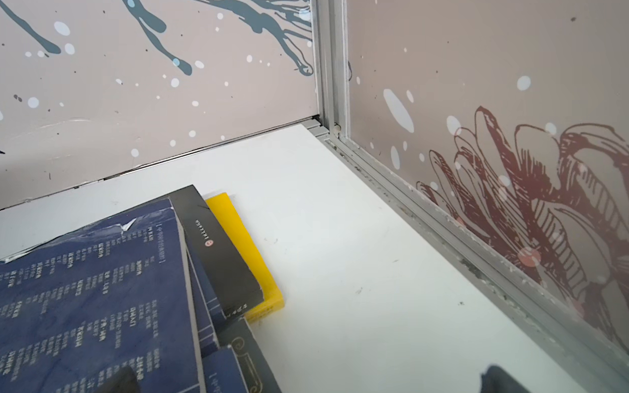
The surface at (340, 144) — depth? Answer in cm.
Approximately 48.4 cm.
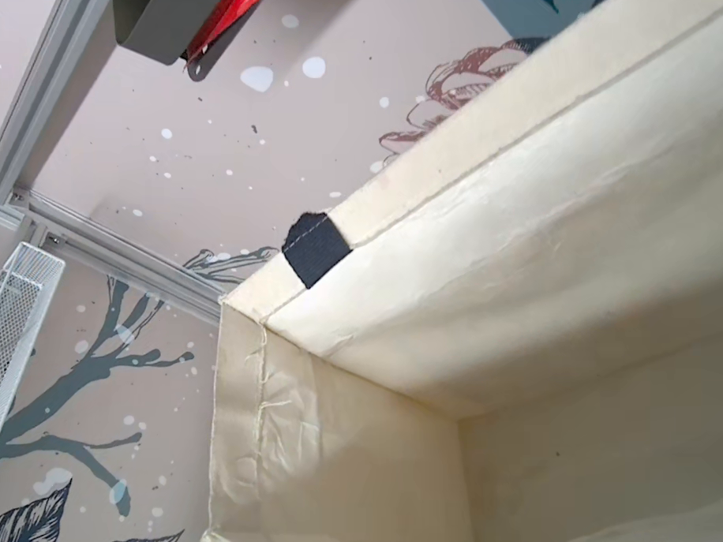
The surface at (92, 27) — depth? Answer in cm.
Approximately 46.3 cm.
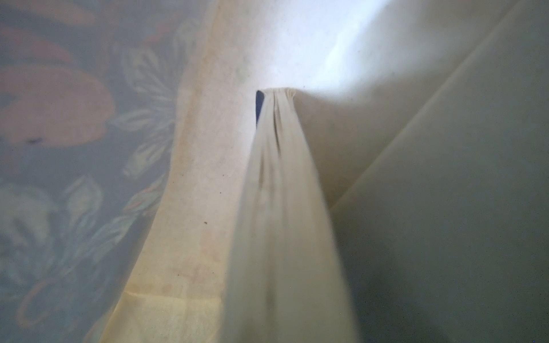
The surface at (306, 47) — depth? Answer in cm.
Approximately 8.9 cm.
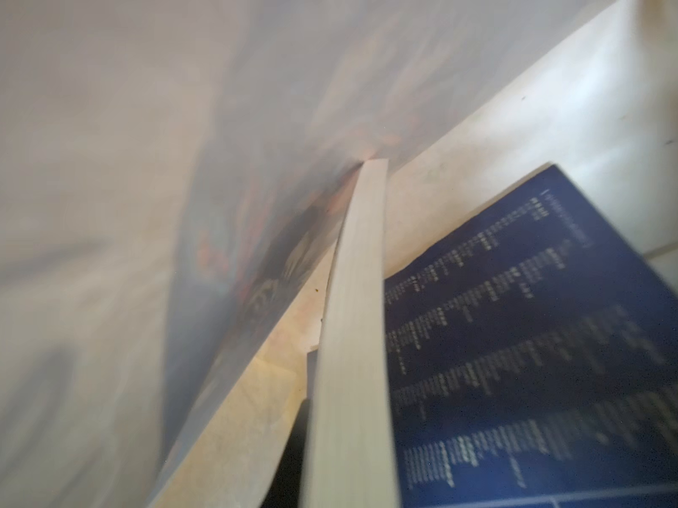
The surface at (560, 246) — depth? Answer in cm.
Approximately 14.0 cm.
